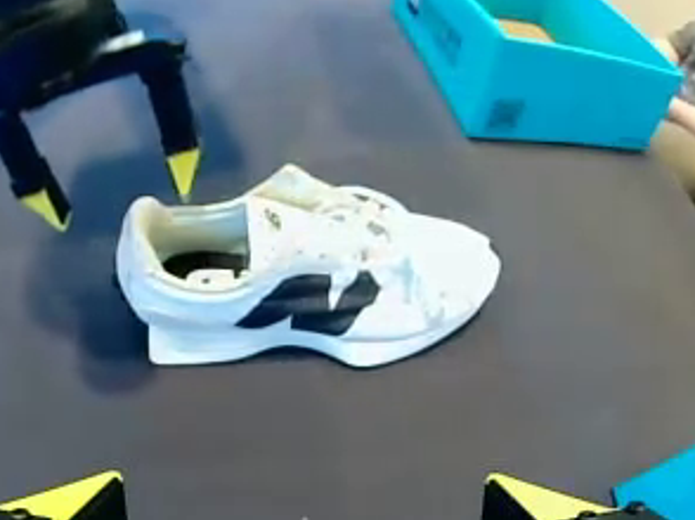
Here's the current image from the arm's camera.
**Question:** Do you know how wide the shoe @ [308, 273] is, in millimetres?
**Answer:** 131mm

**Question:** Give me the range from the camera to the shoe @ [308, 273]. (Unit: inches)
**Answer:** 12.6in

